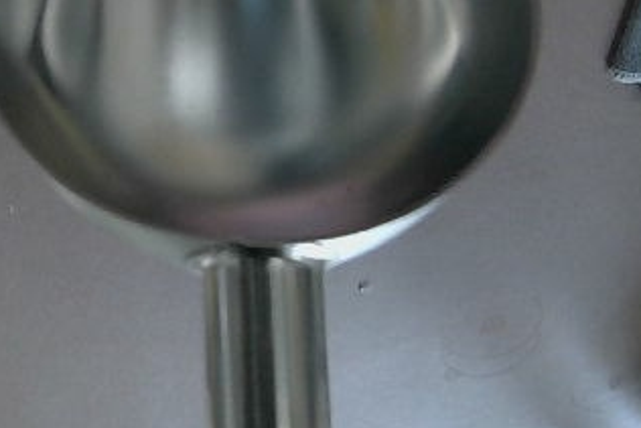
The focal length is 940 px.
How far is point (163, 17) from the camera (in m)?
0.14
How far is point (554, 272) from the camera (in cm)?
51.6
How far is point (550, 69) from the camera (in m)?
0.44
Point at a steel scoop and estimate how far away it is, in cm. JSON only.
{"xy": [254, 9], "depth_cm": 13.5}
